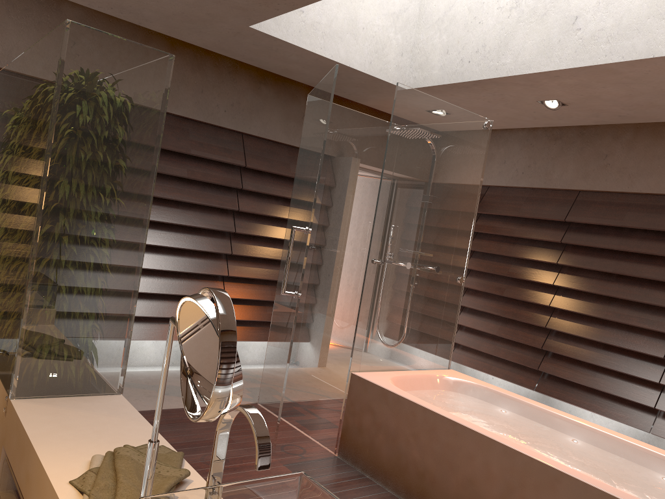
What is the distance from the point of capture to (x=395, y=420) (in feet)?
9.98

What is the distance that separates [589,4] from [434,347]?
7.56ft

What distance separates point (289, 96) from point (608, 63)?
8.97ft

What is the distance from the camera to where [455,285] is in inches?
151

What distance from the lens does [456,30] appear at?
13.9 feet

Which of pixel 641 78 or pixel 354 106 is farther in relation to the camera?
pixel 354 106

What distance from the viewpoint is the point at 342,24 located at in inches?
163

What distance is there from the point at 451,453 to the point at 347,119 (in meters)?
2.48

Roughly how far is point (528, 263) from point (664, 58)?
2519 millimetres

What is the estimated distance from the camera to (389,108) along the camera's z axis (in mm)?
5343

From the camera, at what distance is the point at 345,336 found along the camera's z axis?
449 cm

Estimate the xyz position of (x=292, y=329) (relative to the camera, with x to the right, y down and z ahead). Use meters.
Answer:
(-0.22, 0.44, 3.21)

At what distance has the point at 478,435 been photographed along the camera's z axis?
2.63 meters

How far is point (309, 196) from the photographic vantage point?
3333mm

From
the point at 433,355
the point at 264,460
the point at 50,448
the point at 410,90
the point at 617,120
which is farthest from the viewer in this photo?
the point at 617,120

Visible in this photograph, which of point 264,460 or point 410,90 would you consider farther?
point 410,90

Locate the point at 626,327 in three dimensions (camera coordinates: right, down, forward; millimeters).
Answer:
(2344, 619, 4594)

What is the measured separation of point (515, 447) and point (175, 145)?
10.9ft

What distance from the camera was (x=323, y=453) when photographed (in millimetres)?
3368

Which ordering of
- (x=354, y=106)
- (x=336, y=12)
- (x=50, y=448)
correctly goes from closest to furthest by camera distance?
(x=50, y=448) < (x=336, y=12) < (x=354, y=106)

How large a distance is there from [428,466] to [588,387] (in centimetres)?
255

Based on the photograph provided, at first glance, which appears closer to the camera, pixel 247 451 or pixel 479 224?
pixel 247 451

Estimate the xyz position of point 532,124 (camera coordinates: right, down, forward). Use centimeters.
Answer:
(176, -110, 505)
